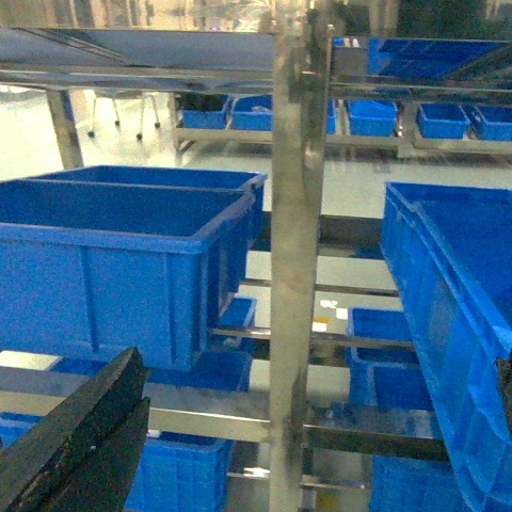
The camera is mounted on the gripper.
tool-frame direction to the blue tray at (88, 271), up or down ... Down.
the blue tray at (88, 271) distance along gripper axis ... 33.9 cm.
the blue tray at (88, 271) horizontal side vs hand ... Left.
